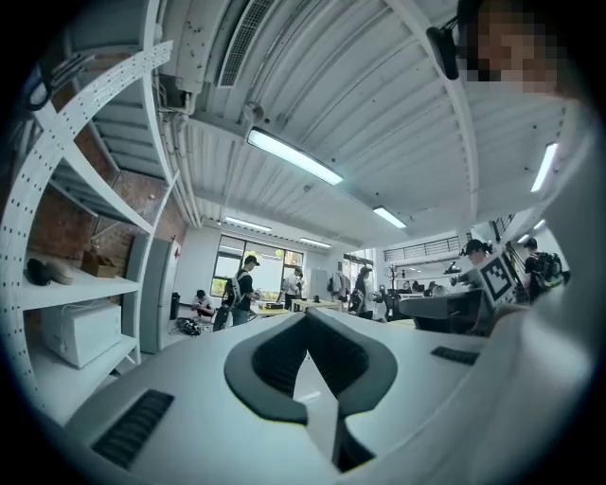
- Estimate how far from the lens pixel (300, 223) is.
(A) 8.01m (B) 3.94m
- B
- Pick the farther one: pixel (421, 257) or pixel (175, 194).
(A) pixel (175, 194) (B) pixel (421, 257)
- B
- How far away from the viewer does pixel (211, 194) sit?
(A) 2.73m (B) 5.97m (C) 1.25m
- A
